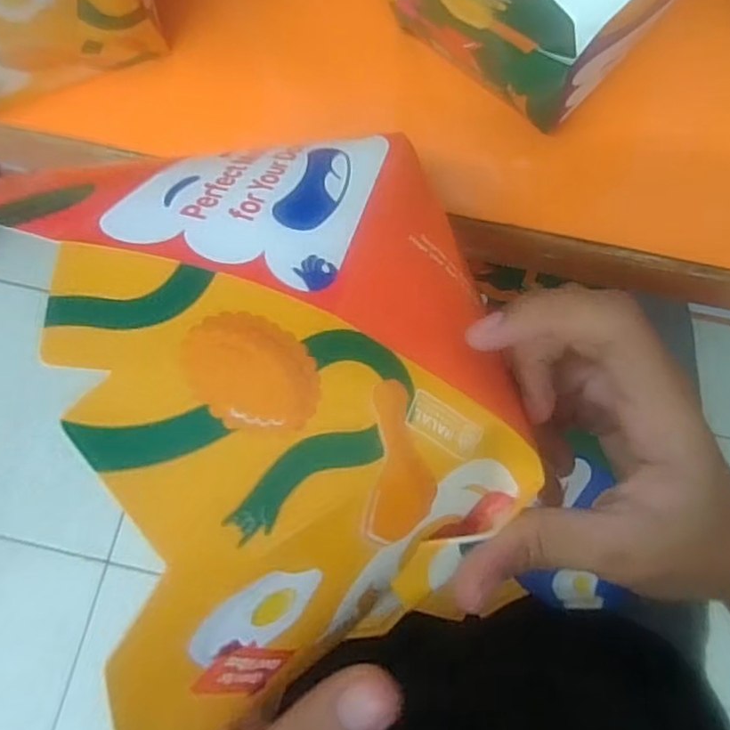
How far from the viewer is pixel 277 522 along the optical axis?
0.532 feet

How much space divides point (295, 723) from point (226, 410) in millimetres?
89

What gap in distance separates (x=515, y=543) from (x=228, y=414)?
0.10 metres

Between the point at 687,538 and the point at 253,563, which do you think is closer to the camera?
the point at 253,563

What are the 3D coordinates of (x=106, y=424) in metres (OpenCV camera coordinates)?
(-0.049, 0.010, 0.142)

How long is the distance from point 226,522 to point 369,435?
38mm

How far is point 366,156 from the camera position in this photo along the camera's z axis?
21.0cm

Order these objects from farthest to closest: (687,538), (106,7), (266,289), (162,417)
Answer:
1. (106,7)
2. (687,538)
3. (266,289)
4. (162,417)

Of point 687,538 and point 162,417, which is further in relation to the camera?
point 687,538

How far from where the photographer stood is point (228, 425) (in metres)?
0.15

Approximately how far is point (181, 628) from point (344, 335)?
73mm

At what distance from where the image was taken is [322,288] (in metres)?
0.18

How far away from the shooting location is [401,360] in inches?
7.11

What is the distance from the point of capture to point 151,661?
0.16 meters

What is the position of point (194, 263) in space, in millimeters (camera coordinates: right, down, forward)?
(-41, -26, 166)

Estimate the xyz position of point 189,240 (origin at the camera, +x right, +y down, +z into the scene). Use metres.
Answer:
(-0.043, -0.032, 0.171)

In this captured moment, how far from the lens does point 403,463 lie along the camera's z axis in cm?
17.8

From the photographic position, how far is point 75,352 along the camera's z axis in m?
0.14

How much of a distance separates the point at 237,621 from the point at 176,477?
0.04 m

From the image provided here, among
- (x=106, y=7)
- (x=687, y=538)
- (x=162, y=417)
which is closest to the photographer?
(x=162, y=417)

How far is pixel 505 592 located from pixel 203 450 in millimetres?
369

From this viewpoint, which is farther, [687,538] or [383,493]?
[687,538]

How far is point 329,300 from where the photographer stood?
17.6 centimetres
